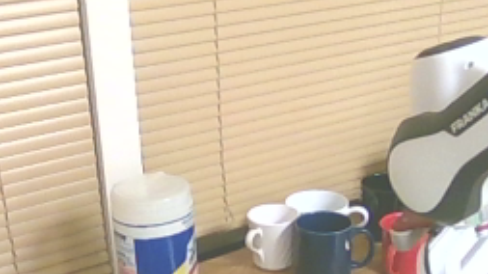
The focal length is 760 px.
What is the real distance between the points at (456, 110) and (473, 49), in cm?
14.4
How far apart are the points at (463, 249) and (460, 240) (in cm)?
1.4
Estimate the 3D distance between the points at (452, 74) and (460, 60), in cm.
1.4
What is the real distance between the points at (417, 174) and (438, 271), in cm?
14.5
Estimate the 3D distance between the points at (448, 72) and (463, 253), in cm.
18.3
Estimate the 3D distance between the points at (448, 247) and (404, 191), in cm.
11.6
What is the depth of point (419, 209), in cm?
65.1
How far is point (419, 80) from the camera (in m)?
0.73
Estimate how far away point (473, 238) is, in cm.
77.2
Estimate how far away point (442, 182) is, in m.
0.62
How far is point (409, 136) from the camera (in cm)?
63.7
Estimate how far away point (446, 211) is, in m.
0.63
